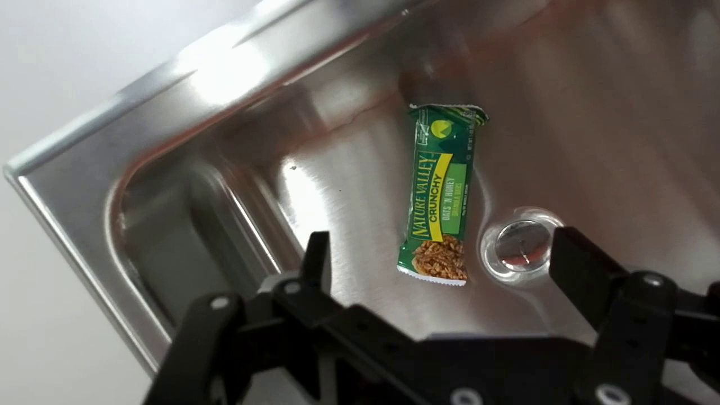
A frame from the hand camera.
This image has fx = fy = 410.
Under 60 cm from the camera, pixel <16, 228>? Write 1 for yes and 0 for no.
1
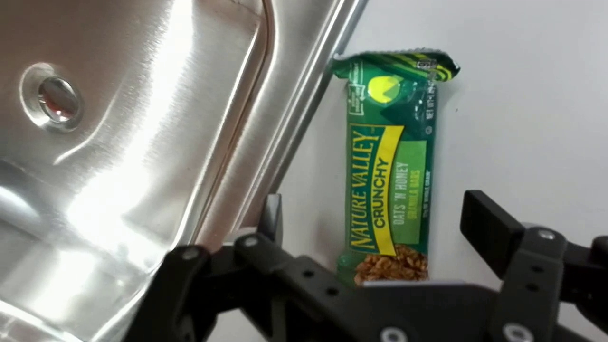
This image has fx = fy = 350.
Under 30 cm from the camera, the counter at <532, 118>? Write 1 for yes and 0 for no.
1
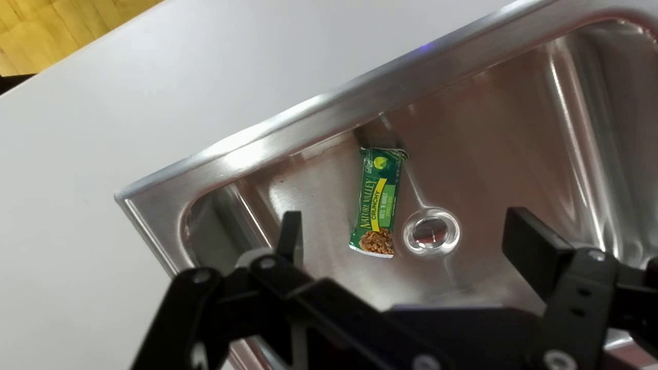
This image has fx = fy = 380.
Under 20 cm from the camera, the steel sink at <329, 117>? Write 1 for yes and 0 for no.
0
